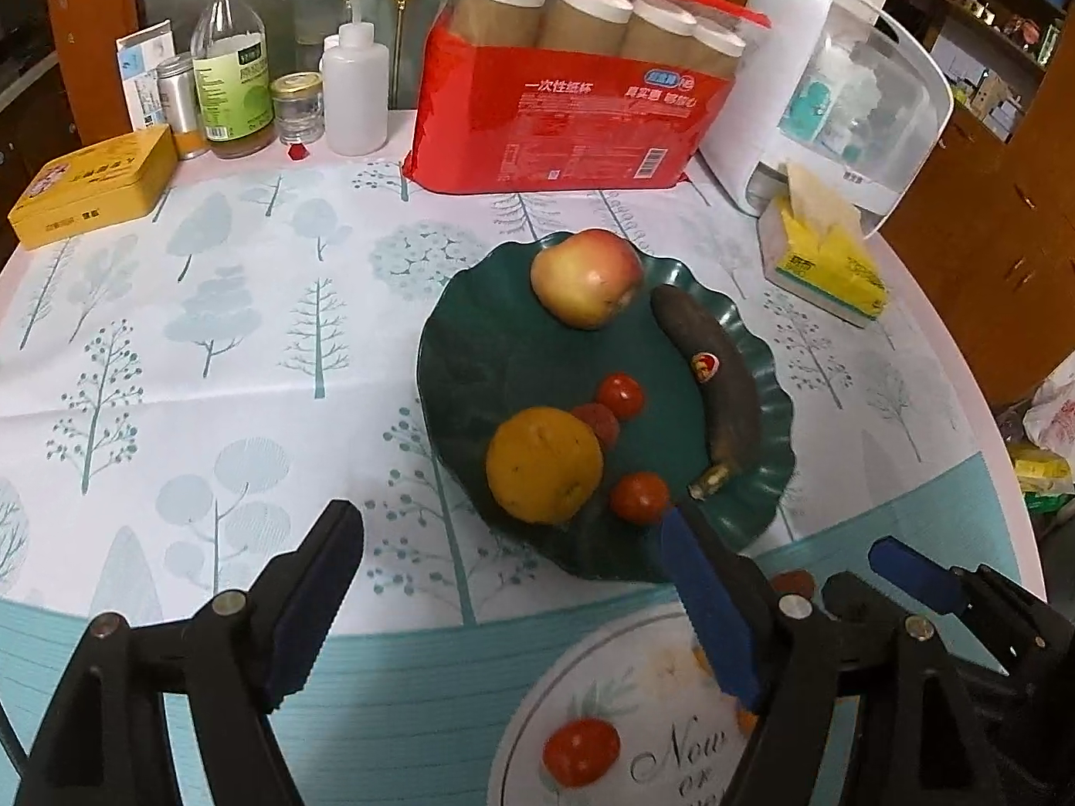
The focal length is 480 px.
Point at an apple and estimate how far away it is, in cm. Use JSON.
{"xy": [584, 278], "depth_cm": 27.1}
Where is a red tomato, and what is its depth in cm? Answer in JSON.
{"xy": [640, 501], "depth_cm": 23.0}
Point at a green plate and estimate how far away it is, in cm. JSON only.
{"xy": [494, 354], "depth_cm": 28.9}
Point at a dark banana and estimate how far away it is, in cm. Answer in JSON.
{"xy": [717, 365], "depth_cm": 28.2}
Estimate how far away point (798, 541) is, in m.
0.26
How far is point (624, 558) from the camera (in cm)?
22.0
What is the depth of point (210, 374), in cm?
25.6
